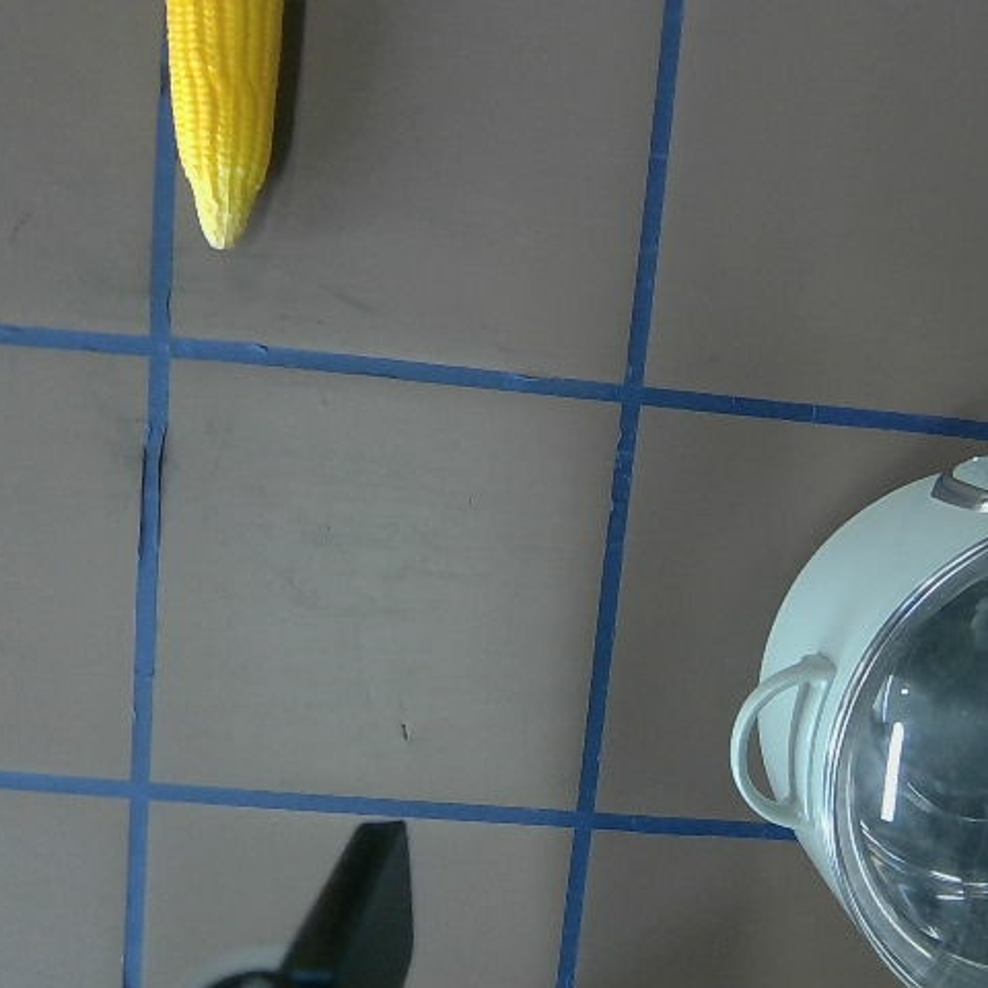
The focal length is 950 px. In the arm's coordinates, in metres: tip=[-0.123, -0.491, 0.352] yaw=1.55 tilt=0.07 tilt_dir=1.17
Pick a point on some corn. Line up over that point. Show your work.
Corn: at (223, 40)
Going straight down, the gripper lands at: (597, 518)
Gap right in the image ≈ -0.166 m
Gap up in the image ≈ 0.226 m
Image right, in the arm's axes = (cos(yaw), sin(yaw)) = (cos(1.55), sin(1.55)) = (0.021, 1.000)
Image up, in the arm's axes = (-sin(yaw), cos(yaw)) = (-1.000, 0.021)
Move = gap right · image right + gap up · image up = -0.166 · (0.021, 1.000) + 0.226 · (-1.000, 0.021) = (-0.229, -0.161) m
Goal = tip + move = (-0.123, -0.491) + (-0.229, -0.161) = (-0.352, -0.652) m
Length of the move = √((-0.229)² + (-0.161)²) = 0.280 m
Lined up before the move (within 0.02 m)? 0.280 ≥ 0.02, so no
